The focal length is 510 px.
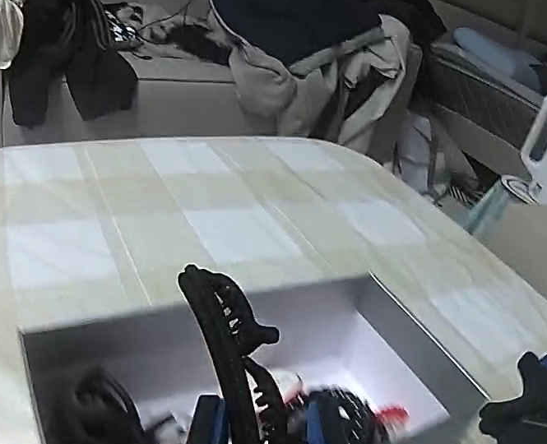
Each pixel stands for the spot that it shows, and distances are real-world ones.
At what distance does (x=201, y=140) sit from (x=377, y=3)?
1061mm

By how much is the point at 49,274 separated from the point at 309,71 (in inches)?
41.73

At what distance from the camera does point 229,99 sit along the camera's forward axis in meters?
1.203

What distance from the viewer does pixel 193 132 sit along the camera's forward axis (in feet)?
3.915

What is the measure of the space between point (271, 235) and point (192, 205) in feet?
0.244

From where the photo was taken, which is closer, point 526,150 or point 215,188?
point 215,188

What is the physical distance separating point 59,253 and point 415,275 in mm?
280

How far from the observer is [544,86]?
2.037 meters

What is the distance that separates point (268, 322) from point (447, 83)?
6.680 feet

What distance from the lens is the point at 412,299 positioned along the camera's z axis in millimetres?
379

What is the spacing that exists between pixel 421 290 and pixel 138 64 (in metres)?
0.983

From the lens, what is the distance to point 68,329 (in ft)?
0.620

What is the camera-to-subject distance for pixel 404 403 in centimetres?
24.7

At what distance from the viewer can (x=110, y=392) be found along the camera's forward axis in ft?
0.605

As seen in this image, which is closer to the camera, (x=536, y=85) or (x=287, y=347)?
(x=287, y=347)

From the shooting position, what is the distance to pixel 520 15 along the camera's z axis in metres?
2.479

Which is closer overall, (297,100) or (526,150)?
(526,150)

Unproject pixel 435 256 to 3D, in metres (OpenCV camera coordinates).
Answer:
(0.150, 0.029, 0.451)

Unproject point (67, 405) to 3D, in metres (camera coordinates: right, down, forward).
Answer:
(-0.080, 0.069, 0.174)

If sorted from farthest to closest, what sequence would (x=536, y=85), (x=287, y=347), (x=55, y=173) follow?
(x=536, y=85) > (x=55, y=173) > (x=287, y=347)

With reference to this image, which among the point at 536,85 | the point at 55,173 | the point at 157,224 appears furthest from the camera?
the point at 536,85

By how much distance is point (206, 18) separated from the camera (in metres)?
1.405

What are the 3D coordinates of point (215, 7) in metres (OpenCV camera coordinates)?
(-0.157, -0.599, 1.313)
